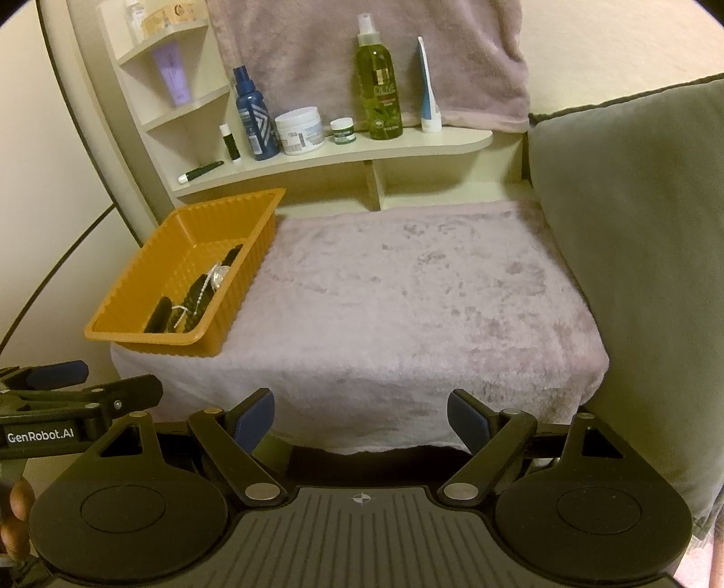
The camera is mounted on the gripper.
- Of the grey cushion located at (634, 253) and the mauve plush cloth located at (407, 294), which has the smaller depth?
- The grey cushion.
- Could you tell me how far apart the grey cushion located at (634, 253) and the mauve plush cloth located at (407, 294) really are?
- 0.228 m.
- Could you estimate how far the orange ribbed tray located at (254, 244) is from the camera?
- 0.366 m.
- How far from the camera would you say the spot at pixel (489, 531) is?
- 0.043 m.
